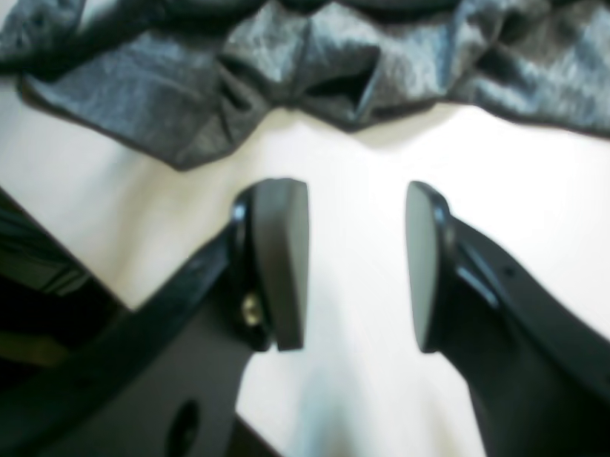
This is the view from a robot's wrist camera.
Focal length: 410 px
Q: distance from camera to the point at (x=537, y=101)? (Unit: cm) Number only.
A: 13.6
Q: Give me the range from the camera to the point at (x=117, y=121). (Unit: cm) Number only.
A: 22.1
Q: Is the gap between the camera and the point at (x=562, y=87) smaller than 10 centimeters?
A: nope
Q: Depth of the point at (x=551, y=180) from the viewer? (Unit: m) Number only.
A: 0.129
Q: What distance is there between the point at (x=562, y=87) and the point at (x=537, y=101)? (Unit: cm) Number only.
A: 0.9
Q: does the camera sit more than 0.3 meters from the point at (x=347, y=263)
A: nope
